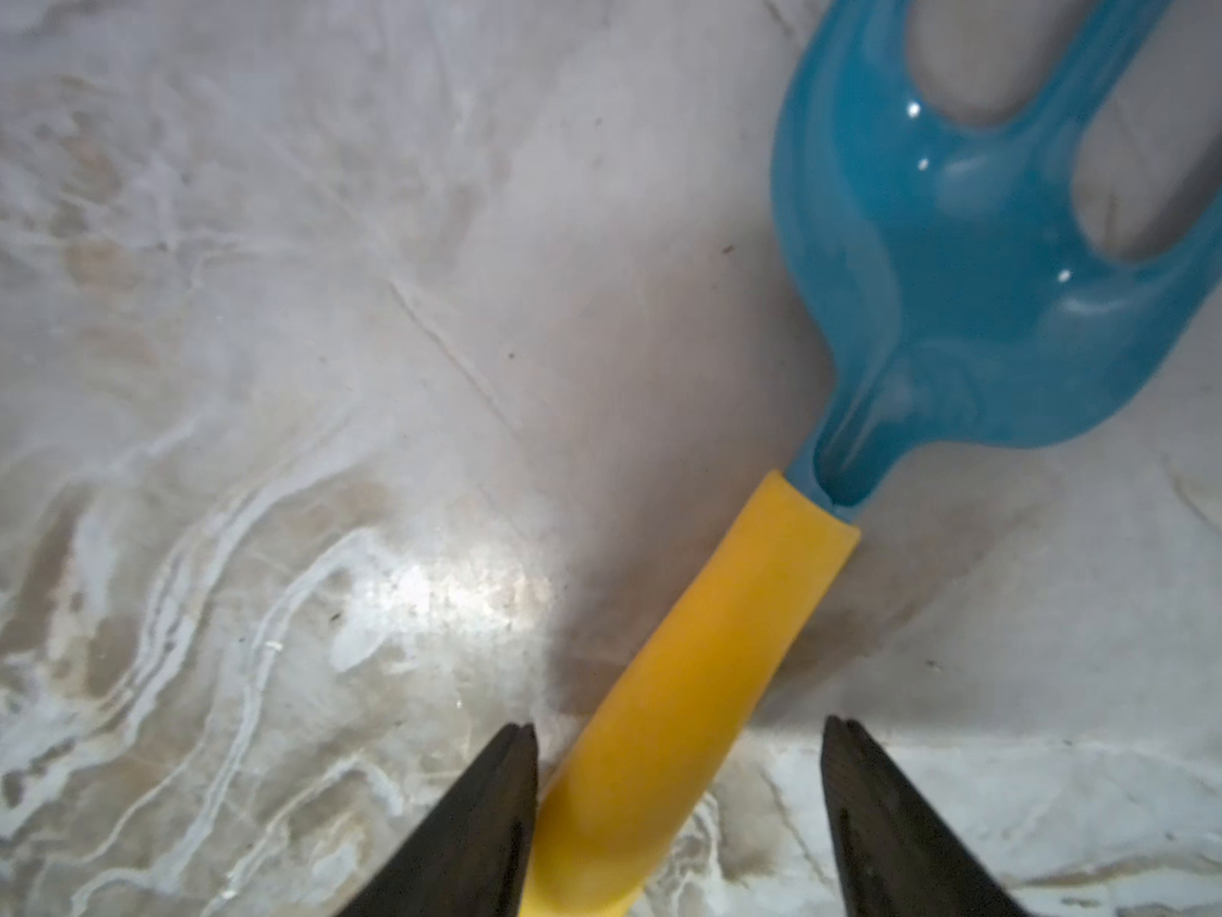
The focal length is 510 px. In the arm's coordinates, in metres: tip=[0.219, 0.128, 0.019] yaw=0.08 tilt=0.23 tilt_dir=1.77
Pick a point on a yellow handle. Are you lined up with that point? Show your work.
Yellow handle: pixel (699, 660)
Going straight down, the gripper lands at: (686, 748)
Error right in the image ≈ 0.003 m
Error up in the image ≈ 0.019 m
Image right, in the arm's axes = (cos(yaw), sin(yaw)) = (cos(0.08), sin(0.08)) = (0.997, 0.080)
Image up, in the arm's axes = (-sin(yaw), cos(yaw)) = (-0.080, 0.997)
Move = error right × image right + error up × image up = 0.003 × (0.997, 0.080) + 0.019 × (-0.080, 0.997) = (0.001, 0.019) m
Goal = tip + move = (0.219, 0.128) + (0.001, 0.019) = (0.220, 0.147) m
Length of the move = √(0.001² + 0.019²) = 0.019 m
Lined up (within 0.02 m)? 0.019 < 0.02, so yes
